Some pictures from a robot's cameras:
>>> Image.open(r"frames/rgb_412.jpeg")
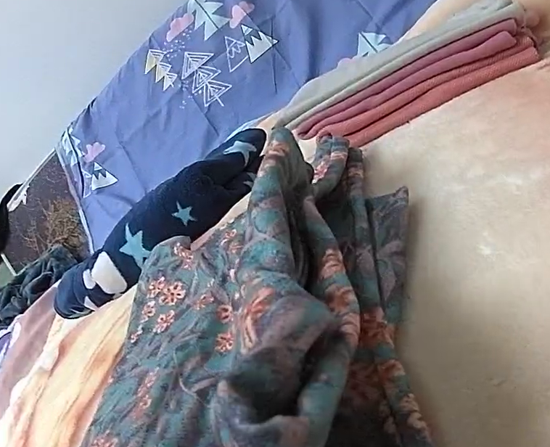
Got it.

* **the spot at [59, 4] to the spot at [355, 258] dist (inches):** 56.6
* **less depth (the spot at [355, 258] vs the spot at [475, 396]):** spot at [475, 396]
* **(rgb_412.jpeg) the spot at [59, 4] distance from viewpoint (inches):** 46.5
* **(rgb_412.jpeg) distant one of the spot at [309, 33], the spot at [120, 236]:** spot at [309, 33]
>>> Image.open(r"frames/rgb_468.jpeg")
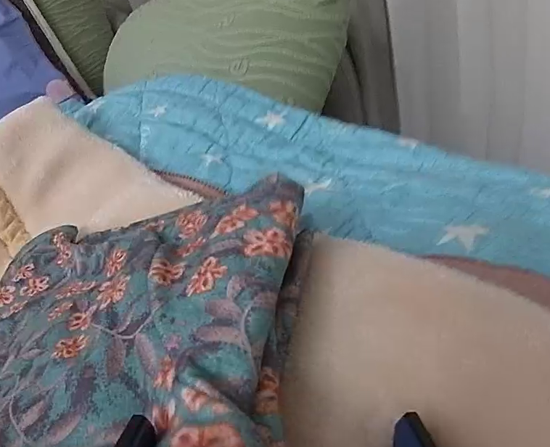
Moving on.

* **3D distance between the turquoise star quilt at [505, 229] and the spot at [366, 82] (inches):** 19.3
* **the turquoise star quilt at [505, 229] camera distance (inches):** 8.3
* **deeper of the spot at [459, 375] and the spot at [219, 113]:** spot at [219, 113]
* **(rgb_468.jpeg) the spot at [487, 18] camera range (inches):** 18.6
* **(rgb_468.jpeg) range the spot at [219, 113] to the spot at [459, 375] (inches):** 15.0
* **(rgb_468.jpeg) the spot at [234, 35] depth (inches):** 19.5
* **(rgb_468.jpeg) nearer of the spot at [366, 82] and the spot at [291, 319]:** spot at [291, 319]
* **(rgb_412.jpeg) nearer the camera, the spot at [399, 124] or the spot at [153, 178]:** spot at [399, 124]
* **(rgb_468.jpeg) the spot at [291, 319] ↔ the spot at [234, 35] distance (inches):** 17.5
